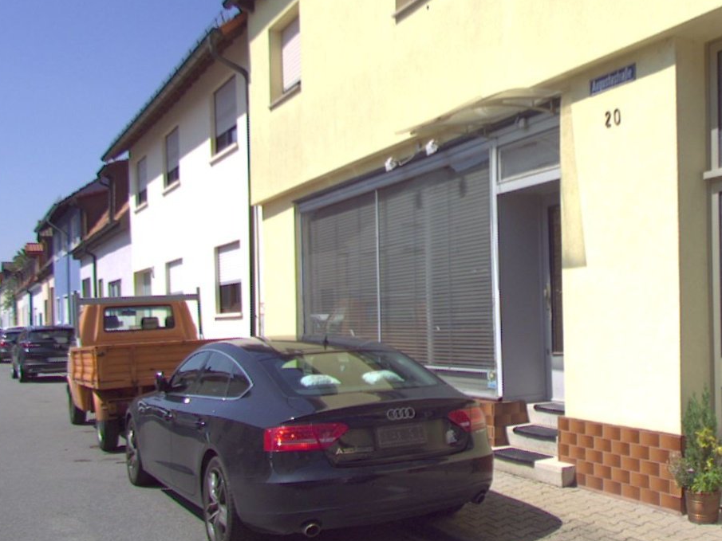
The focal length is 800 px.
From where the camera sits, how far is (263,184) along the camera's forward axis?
13.0 meters

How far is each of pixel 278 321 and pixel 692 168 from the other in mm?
8398

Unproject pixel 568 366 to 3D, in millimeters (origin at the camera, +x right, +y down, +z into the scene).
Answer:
(1986, 883, 7372)

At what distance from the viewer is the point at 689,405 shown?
17.5ft

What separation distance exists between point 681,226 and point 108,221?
1002 inches

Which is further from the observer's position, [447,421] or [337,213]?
[337,213]

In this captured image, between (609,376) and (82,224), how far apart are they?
1171 inches

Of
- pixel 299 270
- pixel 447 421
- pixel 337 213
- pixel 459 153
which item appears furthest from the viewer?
pixel 299 270

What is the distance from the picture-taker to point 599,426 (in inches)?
236

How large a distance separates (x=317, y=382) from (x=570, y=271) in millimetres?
2365

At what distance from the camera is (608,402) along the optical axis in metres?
5.95

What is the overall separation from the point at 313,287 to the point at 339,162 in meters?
2.43

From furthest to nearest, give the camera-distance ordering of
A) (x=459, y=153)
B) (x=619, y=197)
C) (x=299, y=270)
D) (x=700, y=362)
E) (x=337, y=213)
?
(x=299, y=270), (x=337, y=213), (x=459, y=153), (x=619, y=197), (x=700, y=362)

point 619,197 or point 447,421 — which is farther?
point 619,197

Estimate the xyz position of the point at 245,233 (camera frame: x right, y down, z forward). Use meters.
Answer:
(-1.99, -0.62, 14.48)

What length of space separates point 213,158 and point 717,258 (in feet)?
41.0

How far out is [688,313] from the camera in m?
5.34

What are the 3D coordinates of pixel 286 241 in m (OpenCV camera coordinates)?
(-1.10, -0.41, 12.48)

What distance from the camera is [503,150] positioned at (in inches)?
296

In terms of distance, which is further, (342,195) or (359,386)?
(342,195)

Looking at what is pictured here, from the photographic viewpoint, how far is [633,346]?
573cm

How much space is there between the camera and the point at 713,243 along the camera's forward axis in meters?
5.46

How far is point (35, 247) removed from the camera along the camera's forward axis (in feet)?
187
